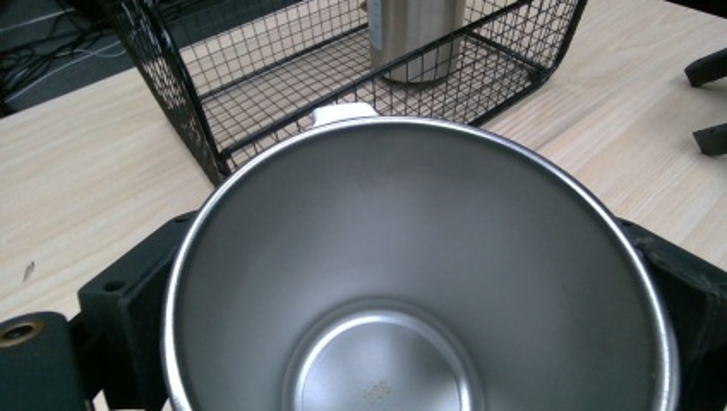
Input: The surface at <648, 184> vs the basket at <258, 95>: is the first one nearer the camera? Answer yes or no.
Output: Yes.
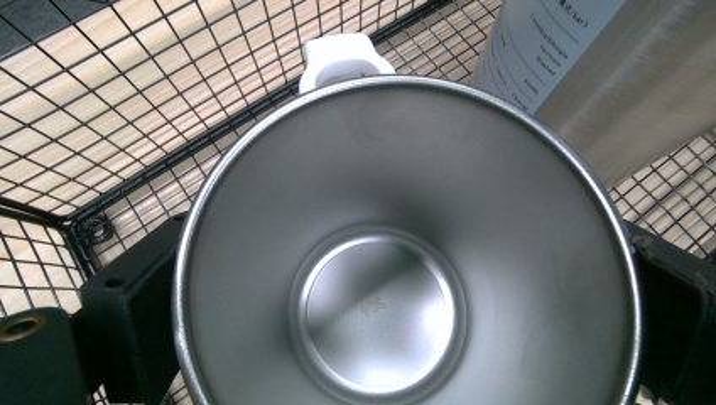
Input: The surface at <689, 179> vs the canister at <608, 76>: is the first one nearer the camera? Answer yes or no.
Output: No.
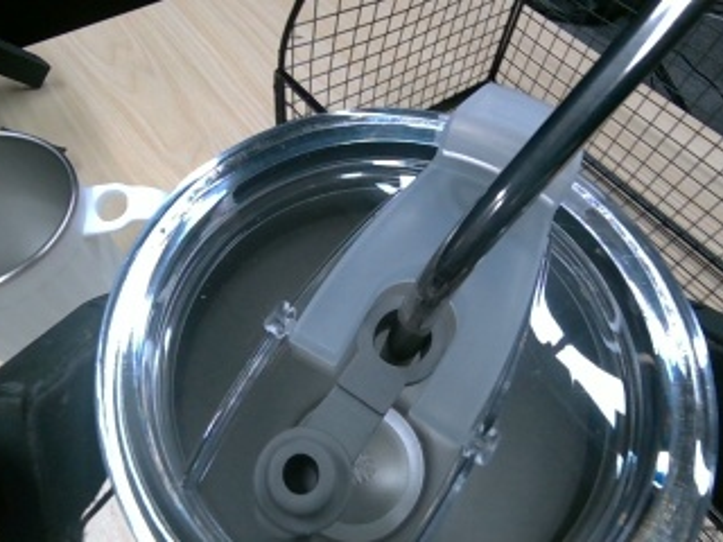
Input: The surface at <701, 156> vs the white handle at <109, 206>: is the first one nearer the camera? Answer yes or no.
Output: No.
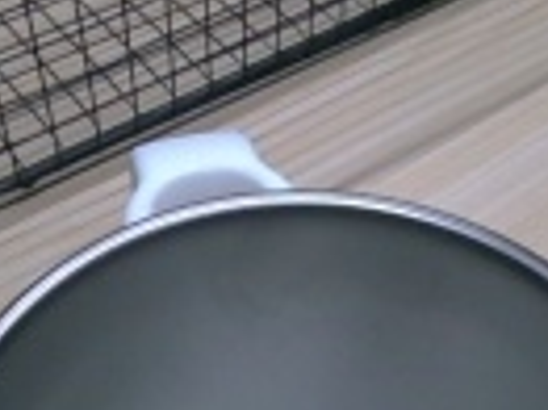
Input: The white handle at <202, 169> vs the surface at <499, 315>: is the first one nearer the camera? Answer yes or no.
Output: No.
